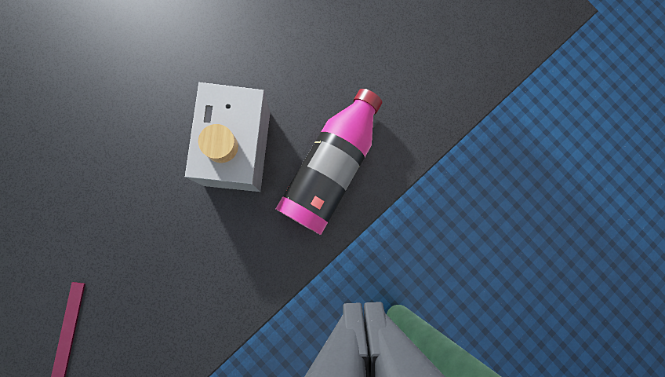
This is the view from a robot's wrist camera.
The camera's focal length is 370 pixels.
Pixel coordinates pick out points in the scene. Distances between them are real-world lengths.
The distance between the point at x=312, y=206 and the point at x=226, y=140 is 4.1in.
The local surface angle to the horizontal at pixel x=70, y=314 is 0 deg.
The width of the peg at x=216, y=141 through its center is 1.3in.
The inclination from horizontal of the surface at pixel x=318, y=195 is 12 deg.
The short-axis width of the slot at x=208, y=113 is 0.3in.
